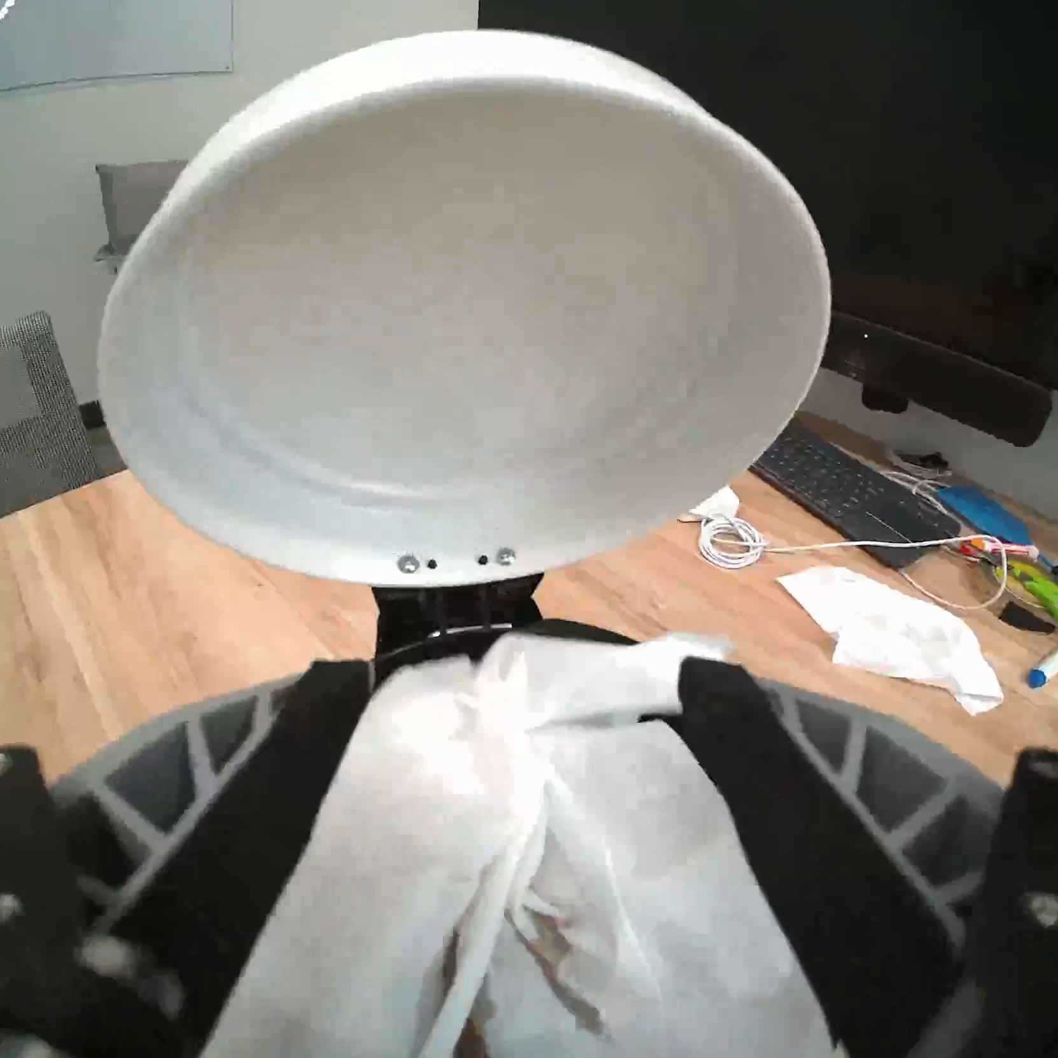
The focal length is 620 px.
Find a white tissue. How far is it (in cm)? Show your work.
Pixel: (893, 633)
Edge pixels: (795, 598), (996, 676)
Apparent size = √((996 − 795)² + (676 − 598)²) = 216 px
Real size ≈ 19.1 cm
Depth = focal length × real size ÷ apparent size = 620 × 19.1 ÷ 216 = 54.8 cm
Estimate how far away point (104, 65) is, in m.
1.62
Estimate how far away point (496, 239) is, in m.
0.14
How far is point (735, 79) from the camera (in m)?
0.75
